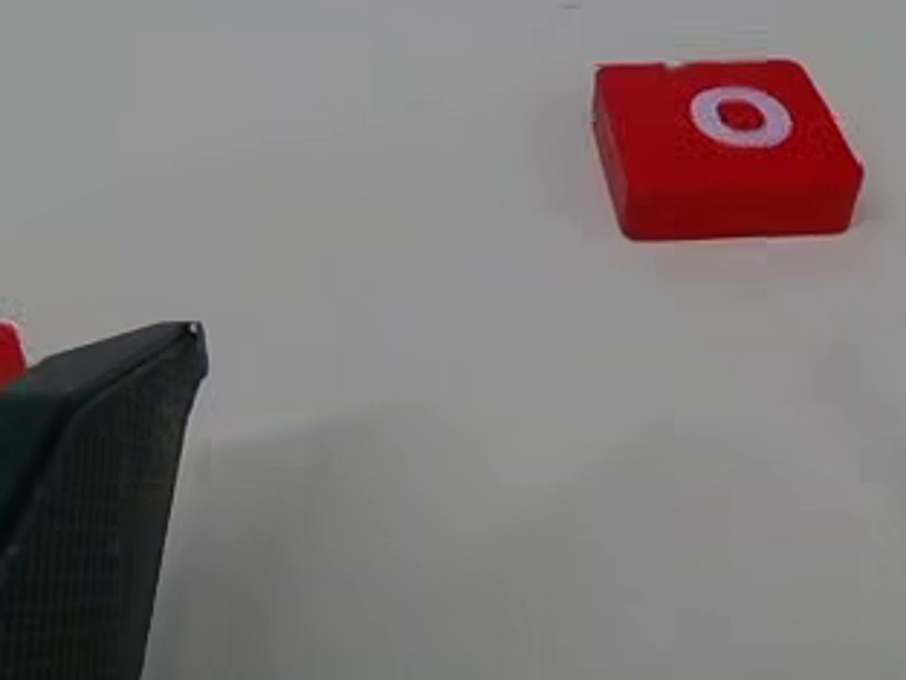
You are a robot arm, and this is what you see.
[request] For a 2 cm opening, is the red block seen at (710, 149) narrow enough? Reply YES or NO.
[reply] NO
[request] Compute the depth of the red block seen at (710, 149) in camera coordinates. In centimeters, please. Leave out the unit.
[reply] 15.5
